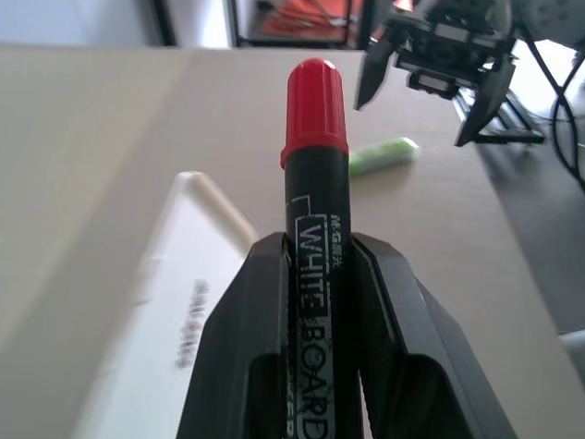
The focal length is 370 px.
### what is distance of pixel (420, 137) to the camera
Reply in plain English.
Close to 0.433 m.

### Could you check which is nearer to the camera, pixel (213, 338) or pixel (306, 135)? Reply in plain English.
It's pixel (213, 338).

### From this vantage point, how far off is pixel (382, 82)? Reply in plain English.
Depth: 0.254 m.

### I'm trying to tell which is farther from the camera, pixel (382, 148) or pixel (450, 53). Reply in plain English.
That would be pixel (382, 148).

